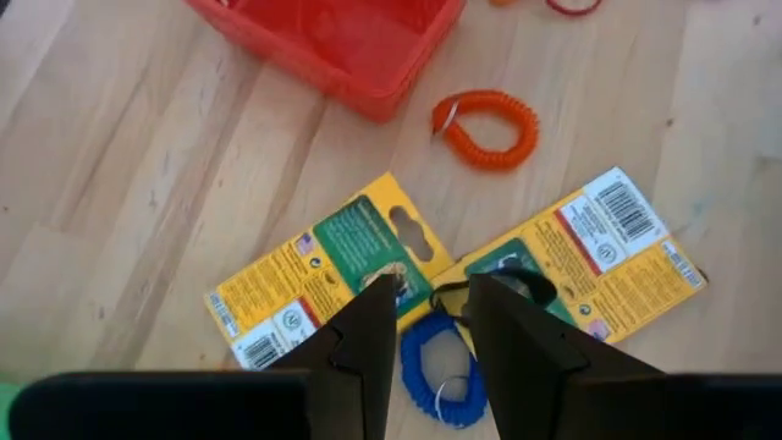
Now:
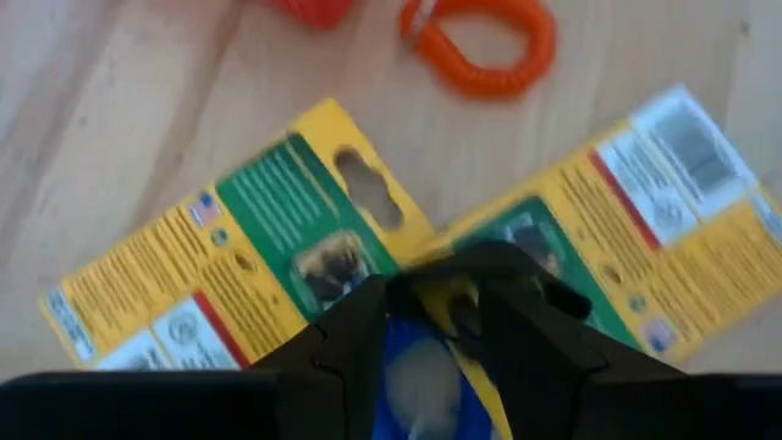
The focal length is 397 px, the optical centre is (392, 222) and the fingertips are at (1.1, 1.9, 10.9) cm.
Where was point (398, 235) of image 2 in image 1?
[429, 264]
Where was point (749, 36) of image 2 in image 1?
[673, 128]
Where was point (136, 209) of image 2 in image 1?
[256, 242]
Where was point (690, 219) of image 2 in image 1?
[622, 255]
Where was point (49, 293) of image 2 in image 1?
[210, 294]
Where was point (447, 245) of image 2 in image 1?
[461, 271]
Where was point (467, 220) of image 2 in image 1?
[474, 254]
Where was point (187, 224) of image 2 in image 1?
[294, 253]
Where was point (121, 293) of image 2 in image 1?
[253, 296]
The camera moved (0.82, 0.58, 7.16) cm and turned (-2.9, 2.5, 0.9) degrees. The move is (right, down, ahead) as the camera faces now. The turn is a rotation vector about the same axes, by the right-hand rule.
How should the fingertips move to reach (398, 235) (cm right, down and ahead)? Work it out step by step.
Match in image 1: (429, 264)
Lens distortion: small
With the camera's turn undone = (429, 264) rotated by (2.9, -2.5, -0.9) degrees = (412, 243)
Disparity in x = 412 - 398 = 14 px
Pixels from centre = 412 - 392 = 20 px
Depth = (focal length * move right - pixels from centre * move ahead) / disparity = (397 * 0.82 - 20 * 7.16) / 14 = (325.54 - 143.2) / 14 = 182.34 / 14 = 13.0 cm
Right of the camera = (x - centre x) * depth / focal length = (398 - 392) * 13.0 / 397 = 0.2 cm
Down from the camera = (y - centre y) * depth / focal length = (235 - 222) * 13.0 / 397 = 0.4 cm
Offset = (right, down, depth) - fingertips = (0.2, 0.4, 13.0) - (1.1, 1.9, 10.9) = (-0.9, -1.5, 2.1) cm
Between the fingers? no
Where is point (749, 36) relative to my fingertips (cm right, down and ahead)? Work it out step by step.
Match in image 1: (673, 128)
Lens distortion: small
With the camera's turn undone = (673, 128) rotated by (2.9, -2.5, -0.9) degrees = (650, 105)
Disparity in x = 650 - 749 = -99 px
Pixels from centre = 650 - 392 = 258 px
Depth = (focal length * move right - pixels from centre * move ahead) / disparity = (397 * 0.82 - 258 * 7.16) / (-99) = (325.54 - 1847.28) / (-99) = -1521.74 / (-99) = 15.4 cm
Right of the camera: about 14.0 cm
Down from the camera: about -7.3 cm
Offset = (right, down, depth) - fingertips = (14.0, -7.3, 15.4) - (1.1, 1.9, 10.9) = (12.9, -9.2, 4.5) cm
Between the fingers? no
